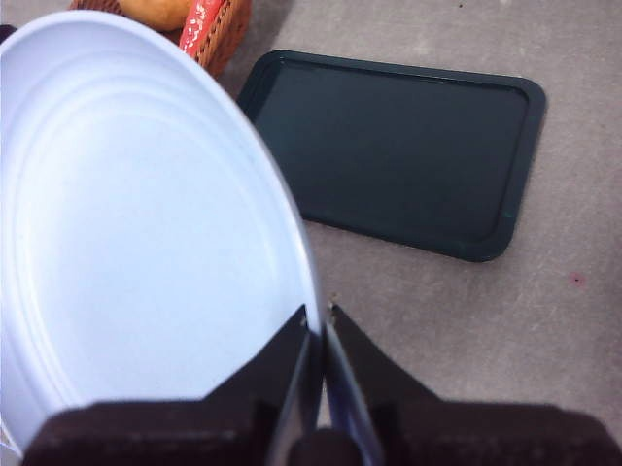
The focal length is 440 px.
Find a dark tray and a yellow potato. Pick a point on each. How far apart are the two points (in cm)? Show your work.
Dark tray: pixel (411, 155), depth ≈ 36.5 cm
Yellow potato: pixel (162, 15), depth ≈ 43.7 cm
Offset across the image ≈ 27.7 cm
Depth offset = 43.7 - 36.5 = 7.2 cm
Total distance = √(offset across the image² + depth offset²) = √(27.7² + 7.2²) = 28.6 cm
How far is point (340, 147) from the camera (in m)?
0.384
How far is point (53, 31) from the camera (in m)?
0.146
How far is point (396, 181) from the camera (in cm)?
35.9
